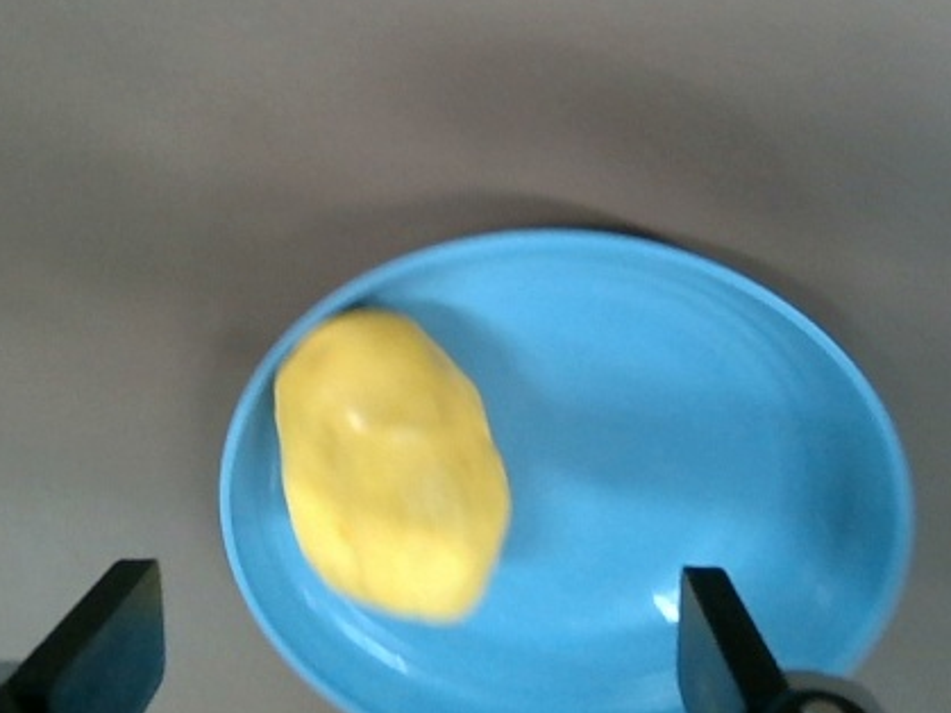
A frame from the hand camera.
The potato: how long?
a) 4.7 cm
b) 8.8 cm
b
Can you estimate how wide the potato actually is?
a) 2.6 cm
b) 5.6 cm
b
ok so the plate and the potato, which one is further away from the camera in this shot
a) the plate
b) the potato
a
